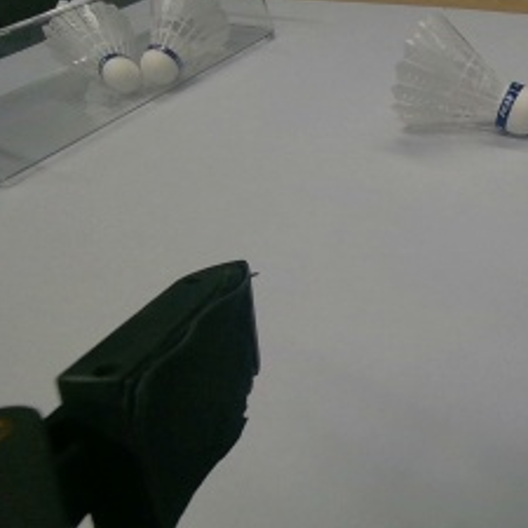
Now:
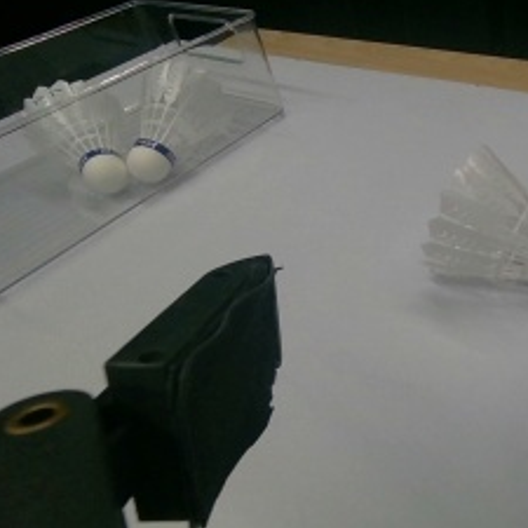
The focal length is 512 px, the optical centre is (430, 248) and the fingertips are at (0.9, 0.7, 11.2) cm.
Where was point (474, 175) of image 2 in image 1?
[430, 30]
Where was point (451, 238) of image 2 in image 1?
[414, 79]
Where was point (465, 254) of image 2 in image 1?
[426, 94]
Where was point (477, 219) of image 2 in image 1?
[433, 62]
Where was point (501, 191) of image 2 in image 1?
[451, 42]
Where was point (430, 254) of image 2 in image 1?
[398, 96]
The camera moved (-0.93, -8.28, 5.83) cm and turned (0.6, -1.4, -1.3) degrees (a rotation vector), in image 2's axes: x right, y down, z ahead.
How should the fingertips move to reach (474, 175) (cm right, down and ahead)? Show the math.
Same point in image 1: (430, 30)
Lens distortion: small
Without the rotation = (430, 30) rotated by (-0.6, 1.4, 1.3) degrees = (447, 36)
Parallax in y = 36 - 175 = -139 px
Pixels from centre = 36 - 248 = -212 px
Depth = (focal length * move down - pixels from centre * move ahead) / parallax = (512 * (-8.28) - (-212) * 5.83) / (-139) = (-4239.36 - (-1235.96)) / (-139) = -3003.4 / (-139) = 21.6 cm
Right of the camera = (x - centre x) * depth / focal length = (474 - 430) * 21.6 / 512 = 1.9 cm
Down from the camera = (y - centre y) * depth / focal length = (175 - 248) * 21.6 / 512 = -3.1 cm
From the fingertips = (right, down, depth) - fingertips = (1.9, -3.1, 21.6) - (0.9, 0.7, 11.2) = (1.0, -3.8, 10.4) cm
Would closing now pinch that exact spot? no
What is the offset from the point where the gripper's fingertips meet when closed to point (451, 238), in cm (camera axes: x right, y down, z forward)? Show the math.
Same point in image 1: (414, 79)
Lens distortion: small
Without the rotation = (414, 79) rotated by (-0.6, 1.4, 1.3) degrees = (430, 85)
Parallax in y = 85 - 238 = -153 px
Pixels from centre = 85 - 248 = -163 px
Depth = (focal length * move down - pixels from centre * move ahead) / parallax = (512 * (-8.28) - (-163) * 5.83) / (-153) = (-4239.36 - (-950.29)) / (-153) = -3289.07 / (-153) = 21.5 cm
Right of the camera = (x - centre x) * depth / focal length = (451 - 430) * 21.5 / 512 = 0.9 cm
Down from the camera = (y - centre y) * depth / focal length = (238 - 248) * 21.5 / 512 = -0.4 cm
From the fingertips = (right, down, depth) - fingertips = (0.9, -0.4, 21.5) - (0.9, 0.7, 11.2) = (0.0, -1.1, 10.3) cm
Would closing now pinch that exact spot? no
